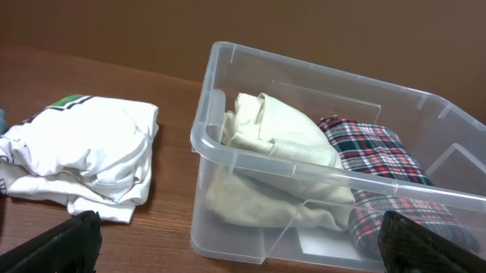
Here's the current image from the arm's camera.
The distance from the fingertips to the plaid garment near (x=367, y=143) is 35.6 cm.
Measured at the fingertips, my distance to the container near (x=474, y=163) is 42.8 cm.
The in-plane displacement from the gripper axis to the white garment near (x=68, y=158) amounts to 16.7 cm left and 8.0 cm down.
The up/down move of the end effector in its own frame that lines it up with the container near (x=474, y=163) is 14.6 cm down.
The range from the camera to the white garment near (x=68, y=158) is 27.6 cm.
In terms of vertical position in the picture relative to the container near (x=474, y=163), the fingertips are further down.
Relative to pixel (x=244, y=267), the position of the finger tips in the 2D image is higher.
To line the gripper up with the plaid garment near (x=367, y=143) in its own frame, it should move 17.5 cm right and 13.1 cm down.
